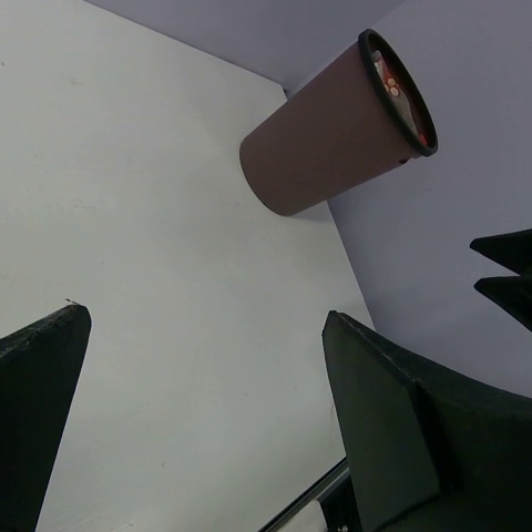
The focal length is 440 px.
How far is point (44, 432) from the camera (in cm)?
11.6
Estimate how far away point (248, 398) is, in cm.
53.1
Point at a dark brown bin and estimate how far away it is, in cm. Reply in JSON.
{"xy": [340, 133], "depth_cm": 58.0}
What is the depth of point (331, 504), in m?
0.55
